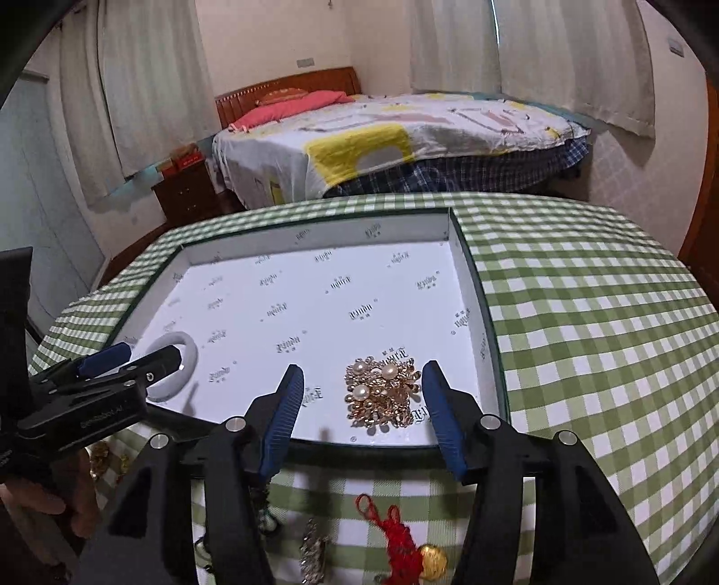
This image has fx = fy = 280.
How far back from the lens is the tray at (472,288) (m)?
Estimated at 0.176 m.
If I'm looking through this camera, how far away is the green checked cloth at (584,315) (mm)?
Maybe 167 mm.
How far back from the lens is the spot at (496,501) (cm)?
I'd estimate 4.6 cm.
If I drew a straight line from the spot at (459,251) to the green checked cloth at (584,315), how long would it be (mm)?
My estimate is 120 mm.
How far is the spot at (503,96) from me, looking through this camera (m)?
It's roughly 1.123 m from the lens.
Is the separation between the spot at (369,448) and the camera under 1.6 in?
nope
